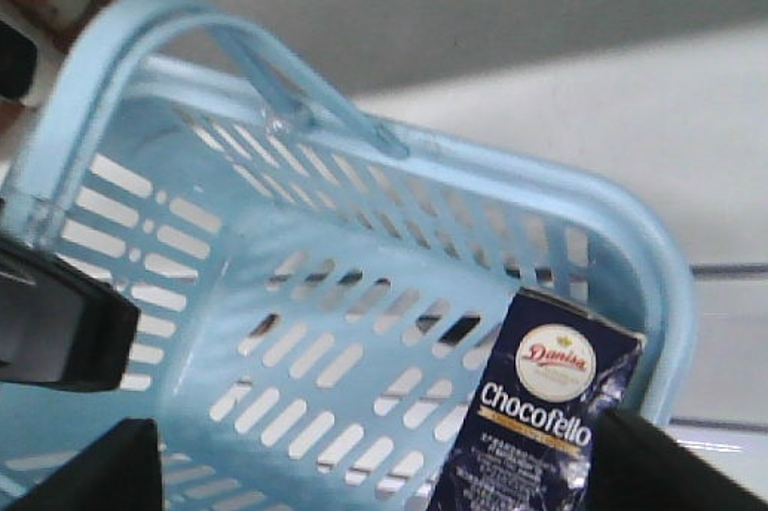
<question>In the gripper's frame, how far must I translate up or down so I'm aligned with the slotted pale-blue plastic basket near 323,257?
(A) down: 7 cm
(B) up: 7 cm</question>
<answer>A</answer>
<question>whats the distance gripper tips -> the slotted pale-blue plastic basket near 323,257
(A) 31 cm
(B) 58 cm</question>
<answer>A</answer>
